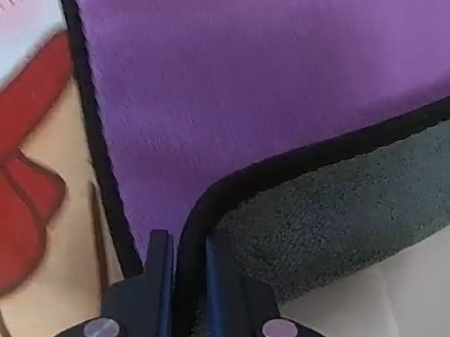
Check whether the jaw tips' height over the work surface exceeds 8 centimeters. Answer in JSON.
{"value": false}
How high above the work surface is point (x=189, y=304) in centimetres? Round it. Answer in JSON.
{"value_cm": 5}
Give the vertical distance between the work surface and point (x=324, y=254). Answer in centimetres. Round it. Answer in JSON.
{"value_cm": 3}
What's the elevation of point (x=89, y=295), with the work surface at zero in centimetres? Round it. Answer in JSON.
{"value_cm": 0}
